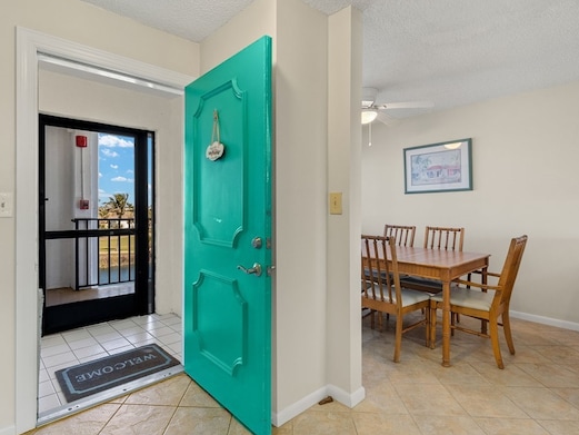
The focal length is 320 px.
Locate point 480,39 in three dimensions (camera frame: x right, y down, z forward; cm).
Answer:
(134, -126, 235)

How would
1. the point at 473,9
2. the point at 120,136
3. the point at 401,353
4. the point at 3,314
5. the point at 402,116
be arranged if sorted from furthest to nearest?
the point at 402,116 → the point at 120,136 → the point at 401,353 → the point at 473,9 → the point at 3,314

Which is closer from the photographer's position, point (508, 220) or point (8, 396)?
point (8, 396)

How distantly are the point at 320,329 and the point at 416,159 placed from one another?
9.82 feet

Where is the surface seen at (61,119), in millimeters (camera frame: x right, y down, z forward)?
(-2124, -911, 2819)

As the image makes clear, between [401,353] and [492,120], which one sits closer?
[401,353]

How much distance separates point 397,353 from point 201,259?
167cm

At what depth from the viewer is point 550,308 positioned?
11.3 feet

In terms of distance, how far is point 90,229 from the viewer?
311 cm

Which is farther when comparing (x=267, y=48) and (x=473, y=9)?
(x=473, y=9)

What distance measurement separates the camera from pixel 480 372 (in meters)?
2.43

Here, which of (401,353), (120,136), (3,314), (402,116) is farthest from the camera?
(402,116)

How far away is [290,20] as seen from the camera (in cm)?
175

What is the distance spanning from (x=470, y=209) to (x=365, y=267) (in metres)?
1.89

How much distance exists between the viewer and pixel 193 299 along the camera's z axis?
2.11 metres

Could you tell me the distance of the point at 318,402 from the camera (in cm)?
196

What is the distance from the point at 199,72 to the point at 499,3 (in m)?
1.90

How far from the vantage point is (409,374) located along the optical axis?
2366 mm

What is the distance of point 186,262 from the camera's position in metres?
2.19

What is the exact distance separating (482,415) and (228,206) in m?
1.86

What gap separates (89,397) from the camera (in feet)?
6.26

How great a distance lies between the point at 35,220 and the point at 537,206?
169 inches

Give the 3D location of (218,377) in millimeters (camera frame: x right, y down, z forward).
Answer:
(-426, 946, 1895)
